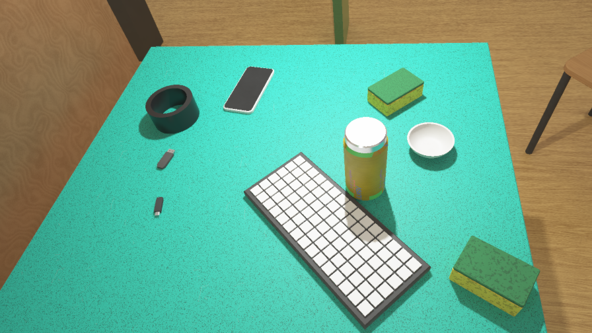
nearer to lens (the point at x=372, y=105 / the jar at x=365, y=158): jar at x=365, y=158
the point at x=187, y=82 camera range (mm): 931
viewer distance to the point at x=158, y=55 (mm): 1014
the bowl at x=430, y=139 range from camera (mm): 726
closer to viewer the point at x=383, y=133 vs the phone at x=249, y=90: point at x=383, y=133
the plug at x=166, y=159 depth from viewpoint (mm): 777
deeper object, the point at x=256, y=117 vs the point at x=431, y=308: point at x=256, y=117
spatial distance the phone at x=249, y=90 to the jar at x=365, y=158 (mm): 390
